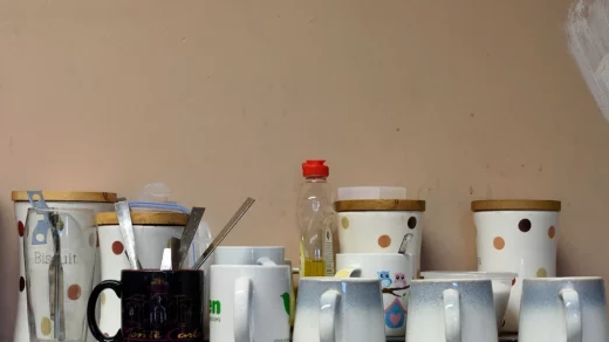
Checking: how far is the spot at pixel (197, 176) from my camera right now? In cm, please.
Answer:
I'd estimate 154.2 cm.
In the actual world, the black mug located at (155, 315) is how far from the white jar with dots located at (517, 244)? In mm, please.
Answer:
Roughly 426 mm in a straight line.
